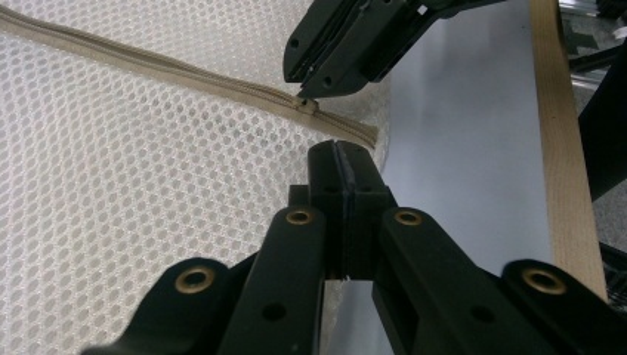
[INFO] the spot at (326,113) to the spot at (11,206) straight line (mm): 107
[INFO] the spot at (258,277) to the spot at (496,76) straight line (mm): 147
[INFO] the spot at (70,104) to the spot at (198,209) straight line (mm): 67
[INFO] viewer distance to the spot at (198,209) (mm): 102
[INFO] range to the spot at (496,76) (mm): 148
